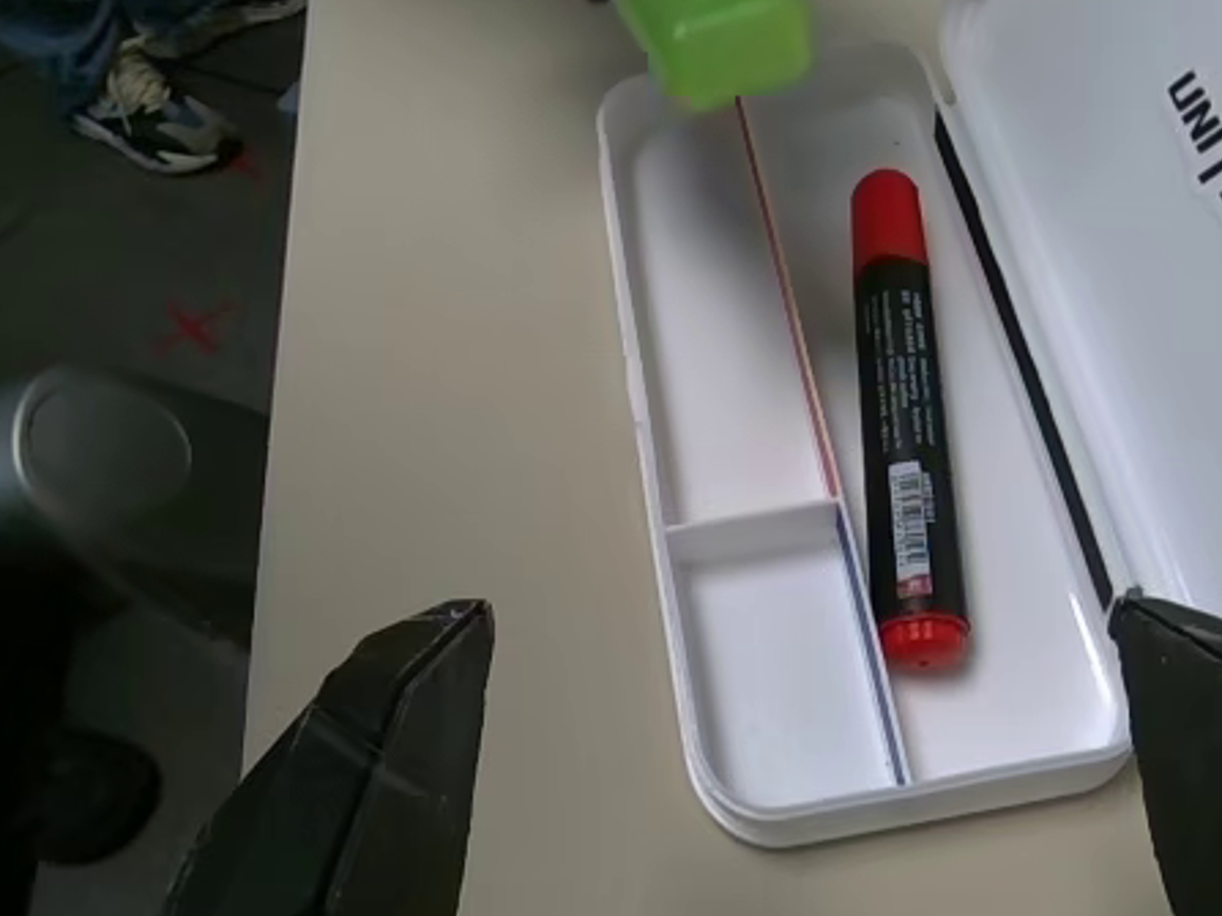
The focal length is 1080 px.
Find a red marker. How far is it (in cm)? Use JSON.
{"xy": [900, 444], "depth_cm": 21.9}
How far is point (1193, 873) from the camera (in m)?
0.101
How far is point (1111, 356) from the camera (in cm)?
22.1
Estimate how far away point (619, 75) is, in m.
0.292
